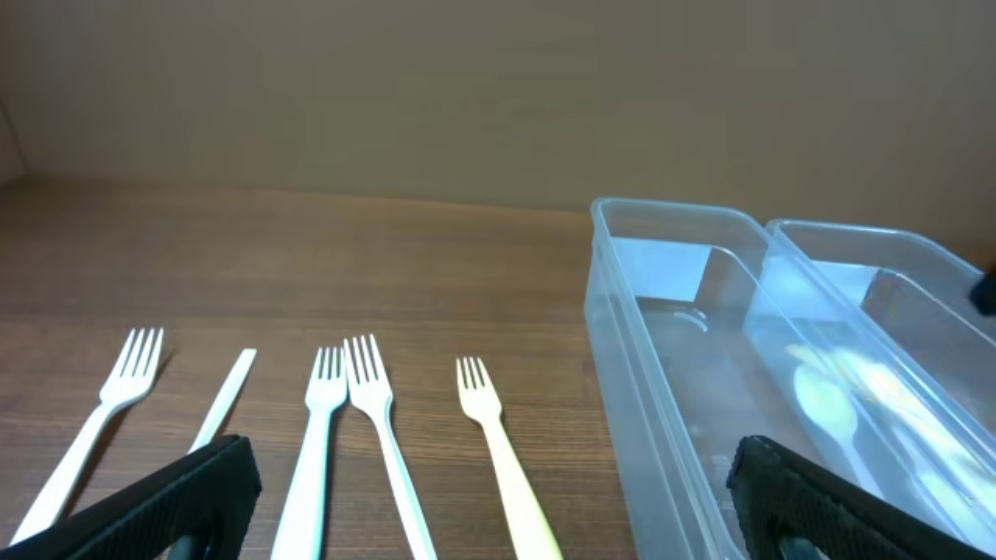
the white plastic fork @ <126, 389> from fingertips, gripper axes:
left 23.9 cm, down 13.2 cm and forward 18.7 cm
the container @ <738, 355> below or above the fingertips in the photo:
above
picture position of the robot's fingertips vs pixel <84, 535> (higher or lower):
higher
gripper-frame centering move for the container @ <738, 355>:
right 19.4 cm and down 16.1 cm
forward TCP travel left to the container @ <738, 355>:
26.9 cm
